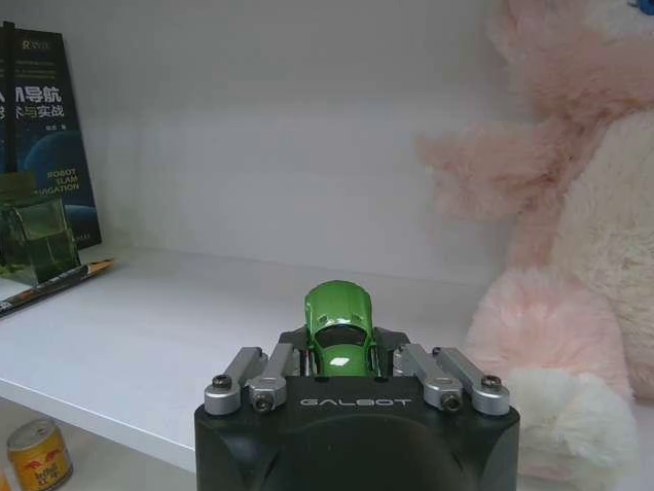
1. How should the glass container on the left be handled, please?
Gently and upright, as glass can break.
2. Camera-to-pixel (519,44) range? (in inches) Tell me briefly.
9 inches.
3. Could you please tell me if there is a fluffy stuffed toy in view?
Yes, there is.
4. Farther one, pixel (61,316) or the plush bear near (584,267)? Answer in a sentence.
I'd go with pixel (61,316).
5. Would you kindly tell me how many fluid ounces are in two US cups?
16 US fluid ounces.
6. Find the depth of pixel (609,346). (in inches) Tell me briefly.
Somewhere near 7 inches.
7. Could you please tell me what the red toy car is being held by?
The toy car is green; the gripper holds it.
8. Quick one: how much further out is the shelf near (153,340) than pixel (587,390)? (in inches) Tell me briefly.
6 inches farther.
